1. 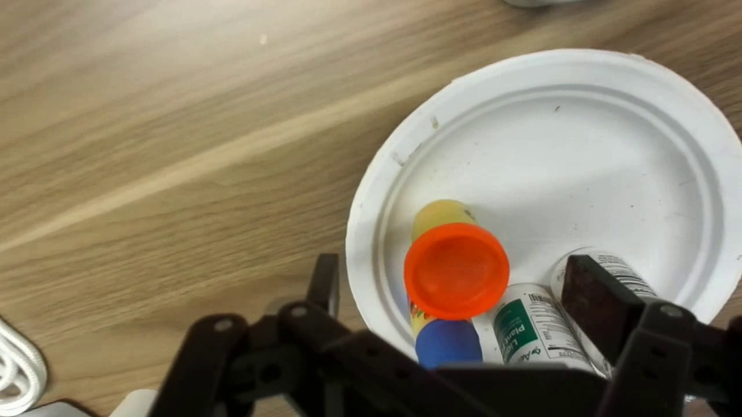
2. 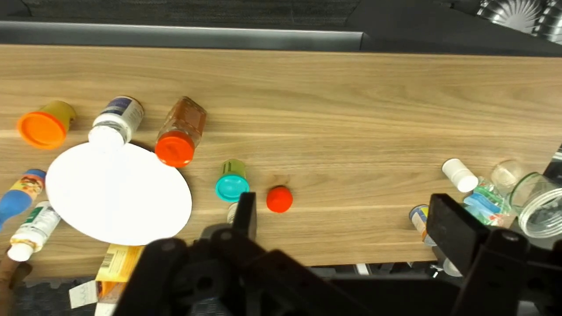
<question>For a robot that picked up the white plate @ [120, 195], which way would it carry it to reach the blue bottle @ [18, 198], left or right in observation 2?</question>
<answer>left</answer>
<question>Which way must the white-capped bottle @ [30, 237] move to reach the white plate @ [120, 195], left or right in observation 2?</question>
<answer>right</answer>
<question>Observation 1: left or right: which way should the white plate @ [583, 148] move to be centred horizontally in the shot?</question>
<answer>left</answer>
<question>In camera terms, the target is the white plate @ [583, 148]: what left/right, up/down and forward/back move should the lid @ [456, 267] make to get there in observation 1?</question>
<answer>right 75 mm, up 60 mm, forward 35 mm</answer>
